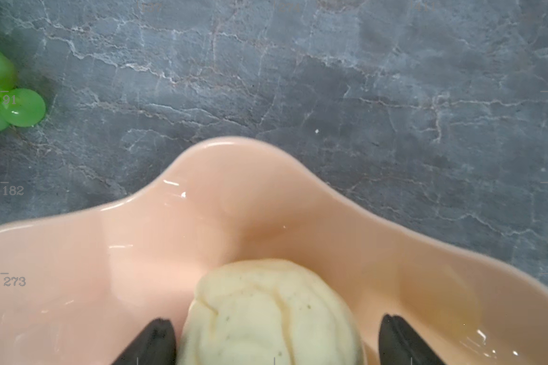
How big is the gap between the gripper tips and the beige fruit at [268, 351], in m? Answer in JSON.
{"estimate_m": 0.017}
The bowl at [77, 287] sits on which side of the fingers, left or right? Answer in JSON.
{"estimate": "left"}
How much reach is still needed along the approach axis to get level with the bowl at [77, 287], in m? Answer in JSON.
{"estimate_m": 0.031}
